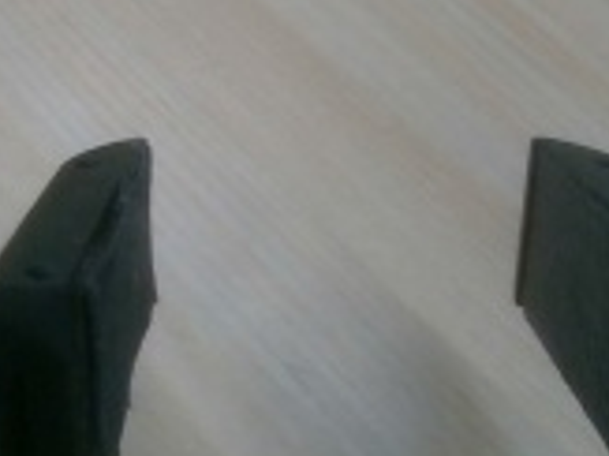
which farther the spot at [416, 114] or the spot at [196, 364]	spot at [416, 114]
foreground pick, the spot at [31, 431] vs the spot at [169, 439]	spot at [31, 431]
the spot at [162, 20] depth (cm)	16.1
